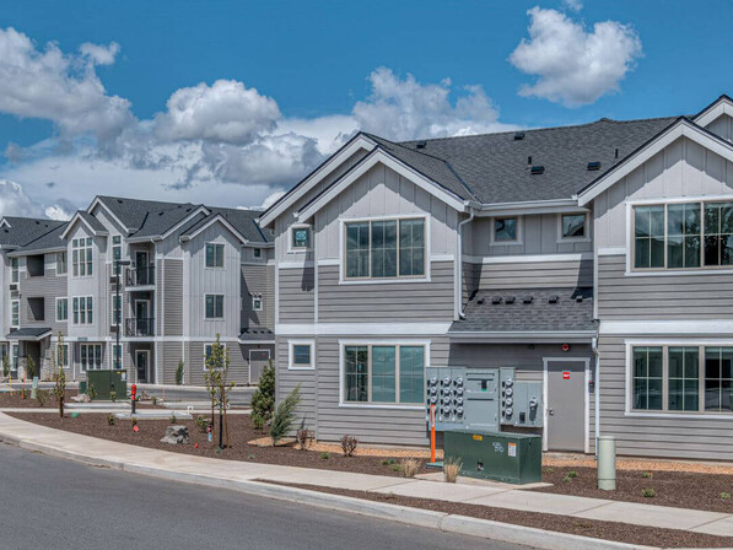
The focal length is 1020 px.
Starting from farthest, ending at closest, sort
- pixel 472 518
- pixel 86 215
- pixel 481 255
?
pixel 86 215 > pixel 481 255 > pixel 472 518

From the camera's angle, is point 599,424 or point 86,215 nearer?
point 599,424

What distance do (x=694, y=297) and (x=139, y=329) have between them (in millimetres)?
40228

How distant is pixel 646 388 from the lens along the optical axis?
21.2 meters

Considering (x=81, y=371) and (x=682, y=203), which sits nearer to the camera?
(x=682, y=203)

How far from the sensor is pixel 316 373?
23888 millimetres

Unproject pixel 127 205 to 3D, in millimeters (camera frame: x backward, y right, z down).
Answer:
(-58630, -13918, -4050)

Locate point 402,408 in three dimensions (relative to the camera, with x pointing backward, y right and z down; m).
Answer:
(-22.92, 0.79, 2.99)

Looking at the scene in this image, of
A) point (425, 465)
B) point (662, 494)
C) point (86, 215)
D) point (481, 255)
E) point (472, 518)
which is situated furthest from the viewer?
point (86, 215)

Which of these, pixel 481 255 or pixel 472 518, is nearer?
pixel 472 518

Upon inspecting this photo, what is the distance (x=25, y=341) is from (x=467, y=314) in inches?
1965

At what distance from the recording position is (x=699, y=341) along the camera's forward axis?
68.5ft

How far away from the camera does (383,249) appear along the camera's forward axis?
23399mm

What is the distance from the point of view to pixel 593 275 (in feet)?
73.5

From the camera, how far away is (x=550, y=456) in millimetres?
21749

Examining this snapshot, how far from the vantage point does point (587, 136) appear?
86.9ft

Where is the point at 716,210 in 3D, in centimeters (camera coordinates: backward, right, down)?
(-2090, 688, -126)

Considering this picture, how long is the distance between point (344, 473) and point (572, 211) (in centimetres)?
868

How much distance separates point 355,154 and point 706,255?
8.34 metres

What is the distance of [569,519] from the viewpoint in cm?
1325

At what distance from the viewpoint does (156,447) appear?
22.6 m

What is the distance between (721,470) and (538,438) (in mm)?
4821

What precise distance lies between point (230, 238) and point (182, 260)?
118 inches
